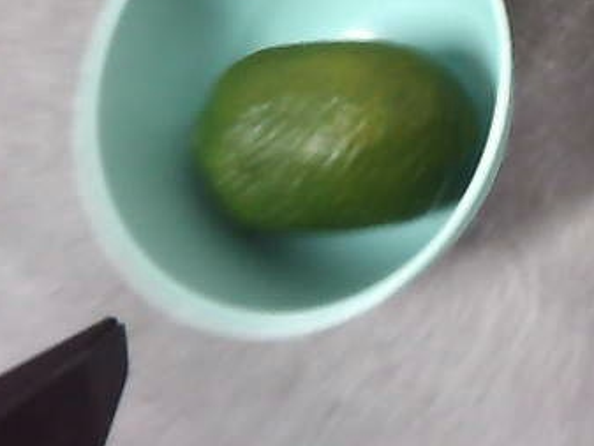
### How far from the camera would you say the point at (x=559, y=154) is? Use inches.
Estimated at 8.6 inches.

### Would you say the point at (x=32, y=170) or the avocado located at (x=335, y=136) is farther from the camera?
The point at (x=32, y=170) is more distant.

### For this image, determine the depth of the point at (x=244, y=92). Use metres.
Estimated at 0.210 metres.

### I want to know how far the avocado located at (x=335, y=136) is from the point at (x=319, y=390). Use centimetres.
Somewhere around 8.7 centimetres.

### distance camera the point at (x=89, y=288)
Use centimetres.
It's about 28.8 centimetres away.

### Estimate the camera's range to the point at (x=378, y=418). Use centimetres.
Somewhere near 23.6 centimetres.

